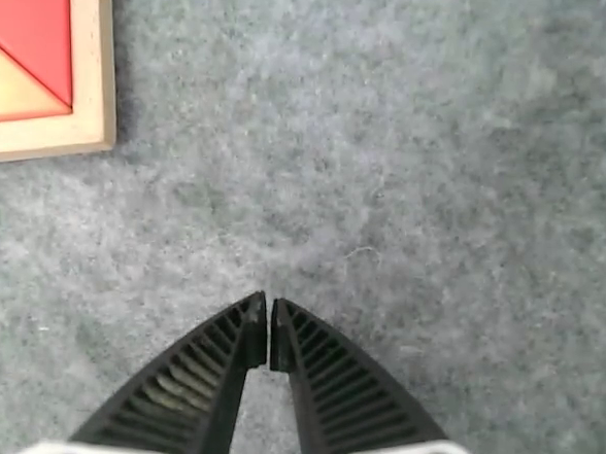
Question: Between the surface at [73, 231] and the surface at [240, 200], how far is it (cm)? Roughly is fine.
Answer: 5 centimeters.

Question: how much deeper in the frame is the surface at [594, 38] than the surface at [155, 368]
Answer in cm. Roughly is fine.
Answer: 4 centimeters.

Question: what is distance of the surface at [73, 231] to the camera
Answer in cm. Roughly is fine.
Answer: 14 centimeters.

